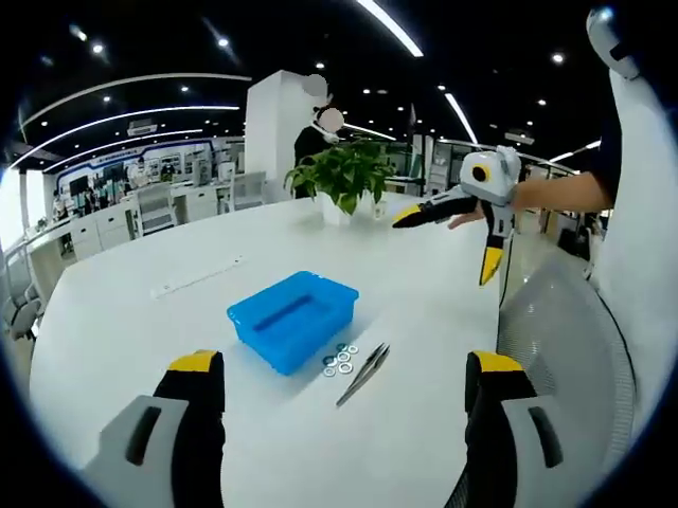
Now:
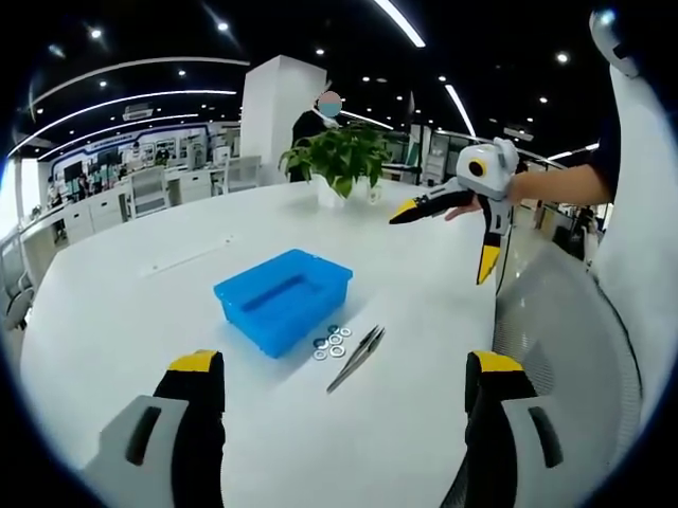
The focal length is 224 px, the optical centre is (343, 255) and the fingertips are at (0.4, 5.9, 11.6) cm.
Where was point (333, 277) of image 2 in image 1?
[340, 297]
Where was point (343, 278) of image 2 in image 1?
[350, 299]
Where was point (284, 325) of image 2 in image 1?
[294, 344]
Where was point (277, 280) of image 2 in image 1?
[286, 301]
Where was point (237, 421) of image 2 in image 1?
[251, 433]
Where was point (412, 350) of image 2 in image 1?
[416, 365]
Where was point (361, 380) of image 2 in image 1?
[368, 395]
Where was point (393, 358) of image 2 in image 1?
[399, 373]
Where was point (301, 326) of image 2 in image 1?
[310, 344]
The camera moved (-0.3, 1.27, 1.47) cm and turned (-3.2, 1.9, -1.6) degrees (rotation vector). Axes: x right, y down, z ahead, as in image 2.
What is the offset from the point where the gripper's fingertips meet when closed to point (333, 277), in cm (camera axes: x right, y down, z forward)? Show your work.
In image 1: (340, 297)
Lens distortion: small
Without the rotation = (340, 297) rotated by (3.2, -1.9, 1.6) degrees = (332, 284)
Shift in y = 284 - 277 = 7 px, too small to triangulate
Estimated depth ≈ 35.0 cm
Right of the camera ≈ -1.6 cm
Down from the camera ≈ 3.6 cm
From the fingertips = (right, down, depth) - fingertips = (-1.6, 3.6, 35.0) - (0.4, 5.9, 11.6) = (-2.0, -2.3, 23.4) cm
Between the fingers? no
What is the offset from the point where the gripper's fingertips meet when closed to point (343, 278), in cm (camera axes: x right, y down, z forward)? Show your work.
In image 1: (350, 299)
Lens distortion: small
Without the rotation = (350, 299) rotated by (3.2, -1.9, 1.6) degrees = (341, 286)
Shift in y = 286 - 278 = 8 px, too small to triangulate
Estimated depth ≈ 31.4 cm
Right of the camera = (x - centre x) · depth / focal length = (343 - 343) · 31.4 / 224 = 0.0 cm
Down from the camera = (y - centre y) · depth / focal length = (278 - 255) · 31.4 / 224 = 3.2 cm
From the fingertips = (right, down, depth) - fingertips = (0.0, 3.2, 31.4) - (0.4, 5.9, 11.6) = (-0.4, -2.7, 19.8) cm
Between the fingers? no
